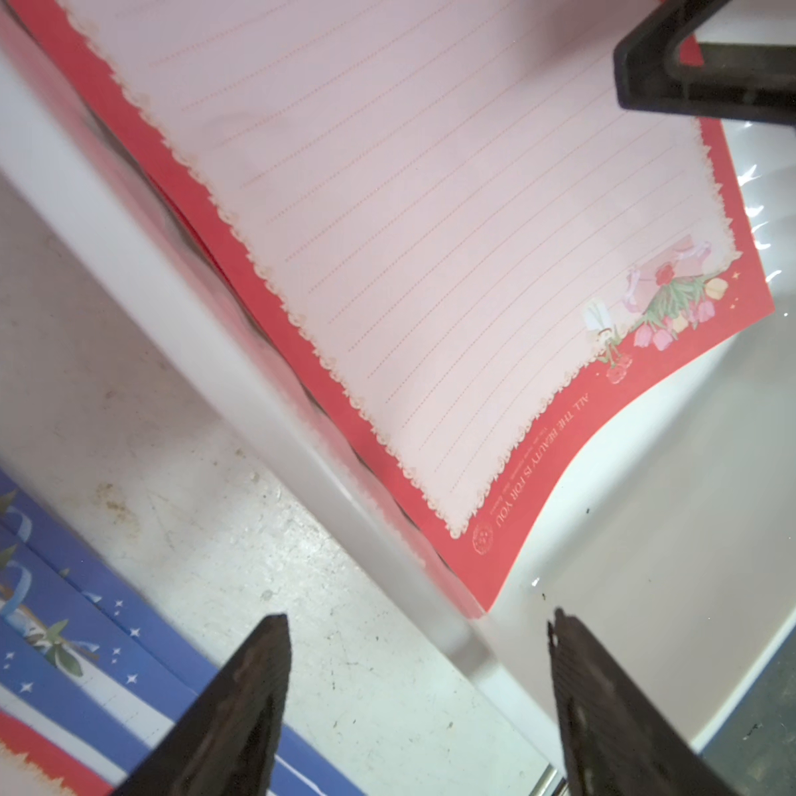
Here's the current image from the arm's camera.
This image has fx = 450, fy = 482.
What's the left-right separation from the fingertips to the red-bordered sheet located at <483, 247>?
23 mm to the right, roughly.
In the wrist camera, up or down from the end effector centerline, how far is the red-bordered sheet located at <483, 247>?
You need 60 mm up.
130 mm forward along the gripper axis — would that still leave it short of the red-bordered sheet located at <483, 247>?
No
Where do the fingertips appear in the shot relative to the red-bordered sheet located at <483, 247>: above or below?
In the shot, the fingertips are below the red-bordered sheet located at <483, 247>.
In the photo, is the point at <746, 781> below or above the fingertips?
In the photo, the point at <746, 781> is below the fingertips.
